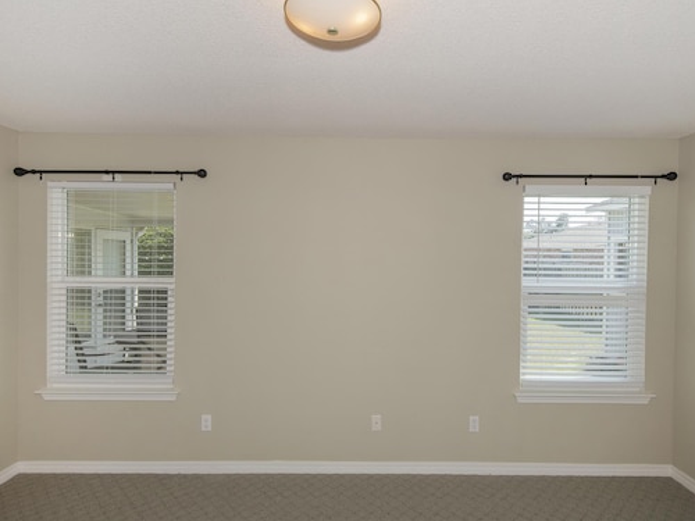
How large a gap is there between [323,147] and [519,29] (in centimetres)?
180

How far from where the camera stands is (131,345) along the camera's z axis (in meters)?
3.29

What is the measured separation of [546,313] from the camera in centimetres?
315

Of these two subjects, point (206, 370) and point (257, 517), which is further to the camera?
point (206, 370)

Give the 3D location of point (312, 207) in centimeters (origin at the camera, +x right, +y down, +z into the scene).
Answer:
(-26, -41, 319)

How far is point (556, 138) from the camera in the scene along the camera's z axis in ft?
10.0

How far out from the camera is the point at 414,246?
316 centimetres

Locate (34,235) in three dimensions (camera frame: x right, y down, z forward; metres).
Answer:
(-2.35, -0.19, 3.24)

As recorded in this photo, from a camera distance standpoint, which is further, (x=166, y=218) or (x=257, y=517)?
(x=166, y=218)

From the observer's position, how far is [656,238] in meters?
3.03

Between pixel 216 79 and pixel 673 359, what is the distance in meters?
3.71

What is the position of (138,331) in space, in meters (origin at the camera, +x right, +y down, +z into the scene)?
(-1.60, 0.54, 3.28)

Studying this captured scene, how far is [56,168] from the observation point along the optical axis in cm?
322

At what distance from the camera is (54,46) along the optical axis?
1.85 metres

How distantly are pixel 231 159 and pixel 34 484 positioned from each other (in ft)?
8.96

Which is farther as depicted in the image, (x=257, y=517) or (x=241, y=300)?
(x=241, y=300)

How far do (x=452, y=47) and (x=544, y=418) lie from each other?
2.76 metres

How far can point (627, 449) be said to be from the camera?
10.2 ft

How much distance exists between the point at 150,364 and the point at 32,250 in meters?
1.23

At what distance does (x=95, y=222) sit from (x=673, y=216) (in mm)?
4407

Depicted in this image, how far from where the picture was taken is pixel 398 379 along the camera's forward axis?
10.5 ft
